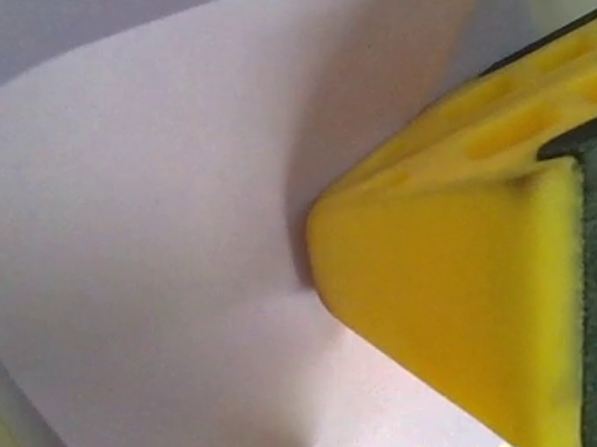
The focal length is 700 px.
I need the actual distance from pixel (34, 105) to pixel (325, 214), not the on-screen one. Approximately 36 mm
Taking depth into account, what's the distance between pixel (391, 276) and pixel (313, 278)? Approximately 18 mm
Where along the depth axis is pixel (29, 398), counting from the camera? Approximately 77 mm
